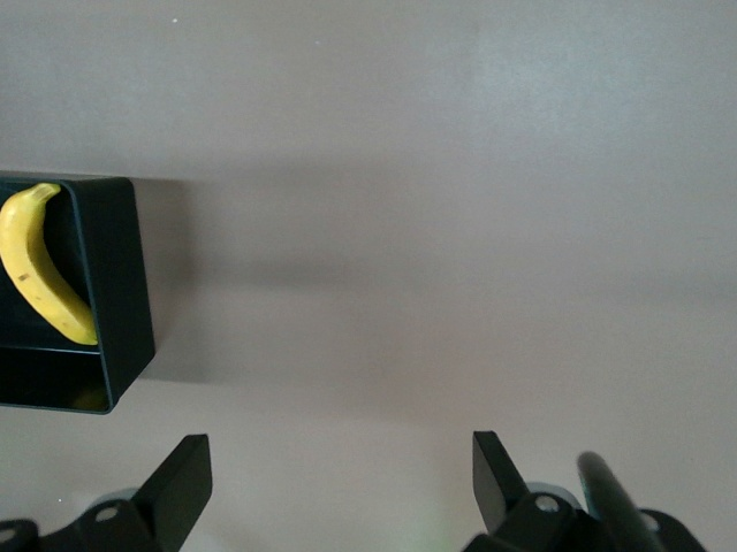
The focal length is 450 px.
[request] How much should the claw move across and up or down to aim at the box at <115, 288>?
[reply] left 0.249 m; up 0.015 m
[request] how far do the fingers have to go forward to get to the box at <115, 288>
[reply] 0.297 m
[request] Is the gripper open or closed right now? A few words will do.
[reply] Open, jaws wide apart
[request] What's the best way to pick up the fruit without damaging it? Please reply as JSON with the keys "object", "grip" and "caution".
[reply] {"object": "banana", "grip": "hold gently around the middle", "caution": "avoid squeezing, as it bruises easily"}
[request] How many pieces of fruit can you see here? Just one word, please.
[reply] One
